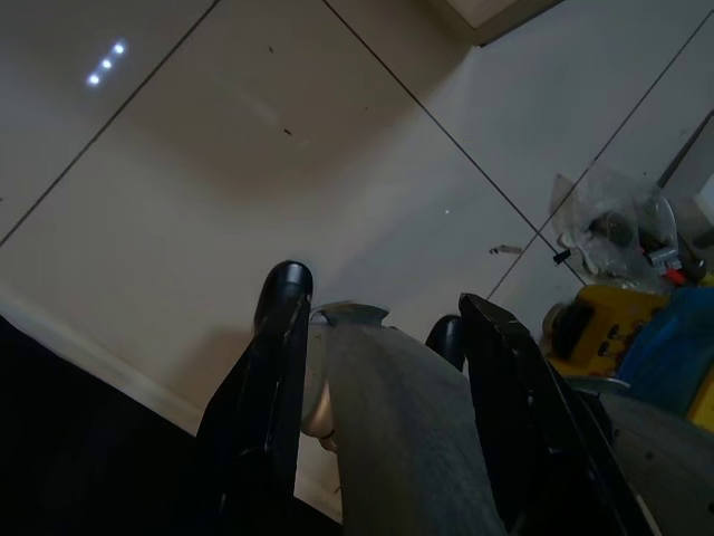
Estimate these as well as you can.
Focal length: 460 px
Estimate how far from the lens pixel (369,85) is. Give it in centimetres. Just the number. 66.2
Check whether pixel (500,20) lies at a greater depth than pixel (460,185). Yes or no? no
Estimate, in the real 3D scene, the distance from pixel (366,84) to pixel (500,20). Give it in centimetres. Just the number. 19.6
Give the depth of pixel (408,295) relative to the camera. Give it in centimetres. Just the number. 72.8
